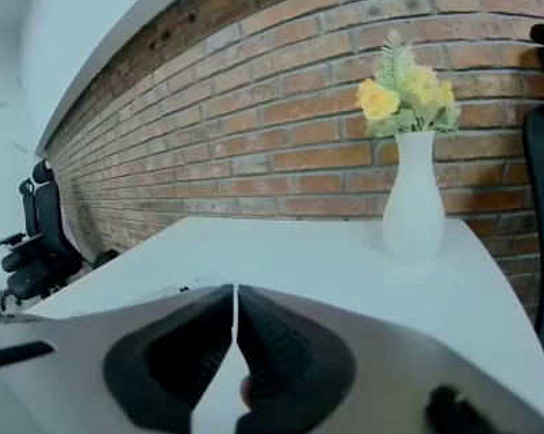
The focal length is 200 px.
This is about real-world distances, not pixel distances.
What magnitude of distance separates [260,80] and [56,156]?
2.19m

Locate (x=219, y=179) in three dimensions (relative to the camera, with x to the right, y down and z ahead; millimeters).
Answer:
(-155, -112, 590)

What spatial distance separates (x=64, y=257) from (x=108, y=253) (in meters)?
0.36

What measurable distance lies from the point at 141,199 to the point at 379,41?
100.2 cm

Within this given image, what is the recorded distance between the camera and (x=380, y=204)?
0.45m

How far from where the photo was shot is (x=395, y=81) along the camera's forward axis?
0.21 metres

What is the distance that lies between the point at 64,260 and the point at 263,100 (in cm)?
169.9

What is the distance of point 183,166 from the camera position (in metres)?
0.63

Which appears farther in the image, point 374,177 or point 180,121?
point 180,121

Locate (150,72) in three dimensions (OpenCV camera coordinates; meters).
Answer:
(-0.405, -0.495, 0.514)

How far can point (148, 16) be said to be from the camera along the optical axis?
362 millimetres

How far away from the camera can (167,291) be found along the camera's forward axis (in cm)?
35.0

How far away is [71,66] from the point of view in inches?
18.72

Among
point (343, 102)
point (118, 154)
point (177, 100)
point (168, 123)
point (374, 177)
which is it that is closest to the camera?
point (343, 102)

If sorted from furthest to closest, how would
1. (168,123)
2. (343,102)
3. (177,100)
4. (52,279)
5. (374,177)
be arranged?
(52,279), (168,123), (177,100), (374,177), (343,102)

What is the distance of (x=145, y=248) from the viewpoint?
51.7cm

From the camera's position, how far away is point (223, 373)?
8.32 inches

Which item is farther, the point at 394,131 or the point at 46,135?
the point at 46,135

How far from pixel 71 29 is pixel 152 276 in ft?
3.66

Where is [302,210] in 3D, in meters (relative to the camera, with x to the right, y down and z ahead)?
(0.078, -0.017, 0.531)

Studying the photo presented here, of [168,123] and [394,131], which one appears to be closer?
[394,131]

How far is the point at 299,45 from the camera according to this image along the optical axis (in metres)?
0.36

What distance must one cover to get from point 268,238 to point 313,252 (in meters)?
0.12
